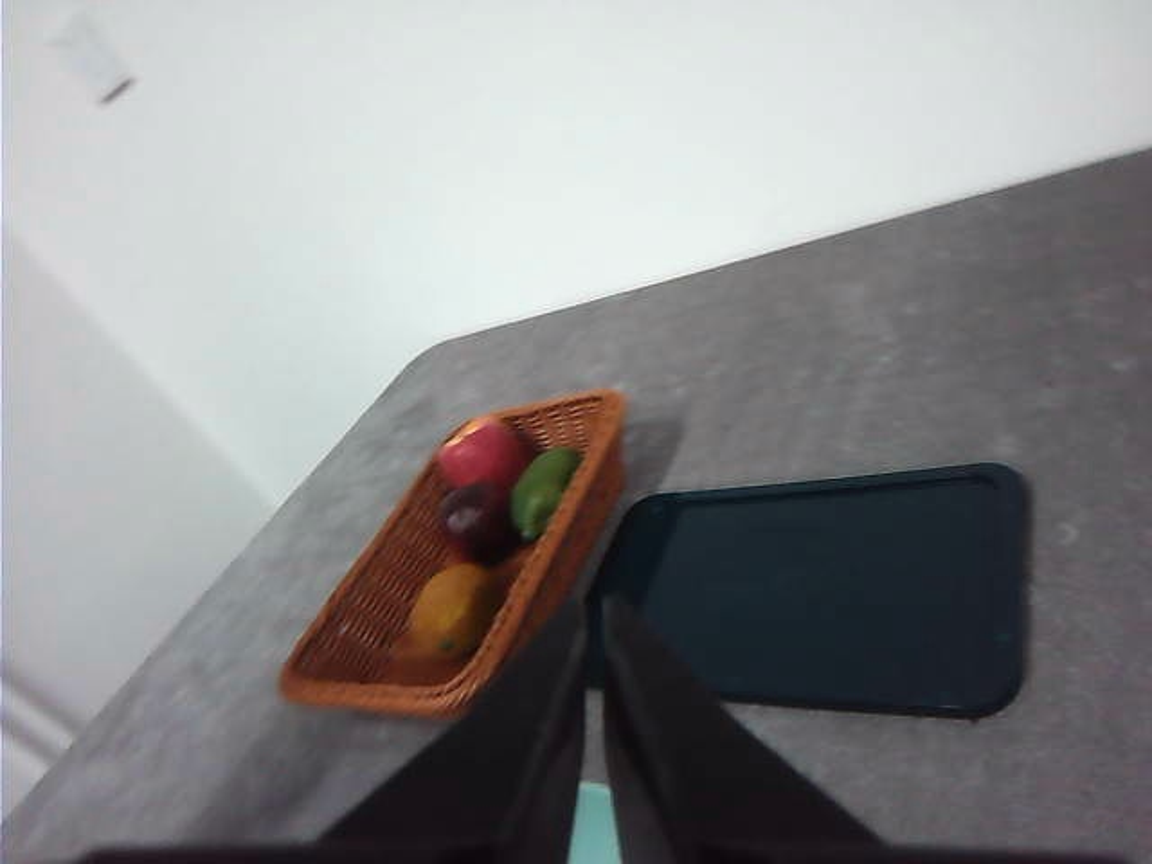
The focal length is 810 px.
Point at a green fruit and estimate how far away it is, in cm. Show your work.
Position in the image: (537, 494)
Edges: (519, 530), (560, 448)
Span in the image = sqrt((560 - 519)^2 + (530 - 448)^2) = 92 px
Actual span: about 7.0 cm
Depth = focal length * actual span / span in the image = 810 * 7.0 / 92 = 61.6 cm
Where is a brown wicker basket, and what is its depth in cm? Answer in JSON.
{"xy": [350, 661], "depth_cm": 59.0}
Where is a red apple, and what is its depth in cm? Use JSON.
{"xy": [486, 450], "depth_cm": 65.4}
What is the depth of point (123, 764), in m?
0.682
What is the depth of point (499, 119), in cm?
86.1
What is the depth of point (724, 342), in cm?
74.6
